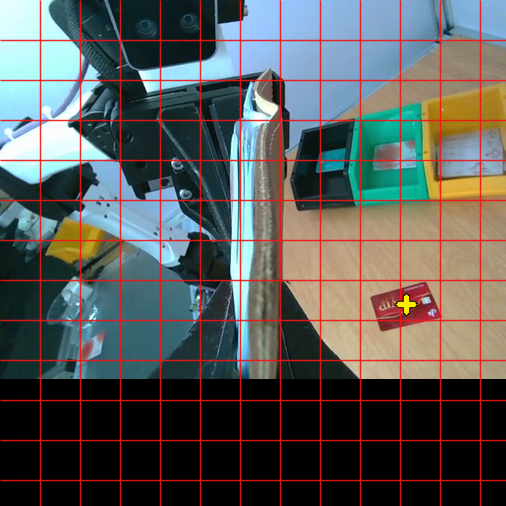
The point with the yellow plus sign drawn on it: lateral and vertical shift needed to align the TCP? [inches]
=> right by 8.9, down by 11.1
